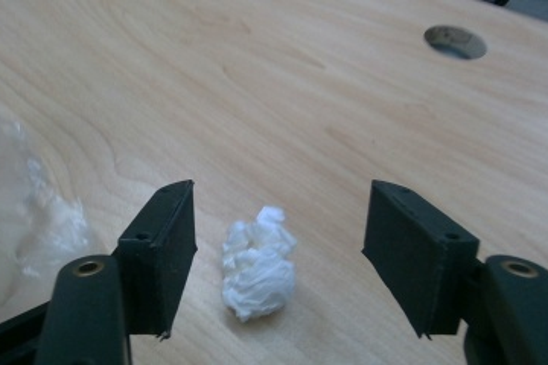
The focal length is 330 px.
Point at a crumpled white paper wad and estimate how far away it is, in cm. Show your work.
Pixel: (259, 263)
Edge pixels: (259, 212), (259, 317)
Apparent size = 317 - 212 = 105 px
Real size ~ 4.3 cm
Distance = focal length * real size / apparent size = 330 * 4.3 / 105 = 13.5 cm
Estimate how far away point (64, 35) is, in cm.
26.3
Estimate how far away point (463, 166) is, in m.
0.196
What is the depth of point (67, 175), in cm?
18.5
